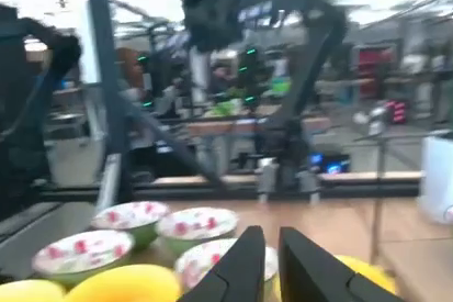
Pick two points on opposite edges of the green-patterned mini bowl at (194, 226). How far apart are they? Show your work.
Actual size ~ 12.4 cm
Edges: (161, 240), (234, 213)
Apparent size = sqrt((234 - 161)**2 + (240 - 213)**2) = 78 px
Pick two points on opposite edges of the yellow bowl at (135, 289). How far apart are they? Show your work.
Actual size ~ 11.9 cm
Edges: (72, 289), (180, 289)
Apparent size = 180 - 72 = 108 px
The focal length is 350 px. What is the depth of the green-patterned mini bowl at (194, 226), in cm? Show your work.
Distance from the camera = focal length * actual size / apparent size = 350 * 12.4 / 78 = 55.6 cm
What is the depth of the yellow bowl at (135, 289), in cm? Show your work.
Distance from the camera = focal length * actual size / apparent size = 350 * 11.9 / 108 = 38.6 cm
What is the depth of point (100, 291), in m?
0.411
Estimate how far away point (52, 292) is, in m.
0.395
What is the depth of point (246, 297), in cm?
6.4
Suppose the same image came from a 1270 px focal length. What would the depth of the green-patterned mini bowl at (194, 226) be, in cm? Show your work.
Distance from the camera = focal length * actual size / apparent size = 1270 * 12.4 / 78 = 201.9 cm
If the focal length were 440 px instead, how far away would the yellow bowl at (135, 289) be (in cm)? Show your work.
Distance from the camera = focal length * actual size / apparent size = 440 * 11.9 / 108 = 48.5 cm
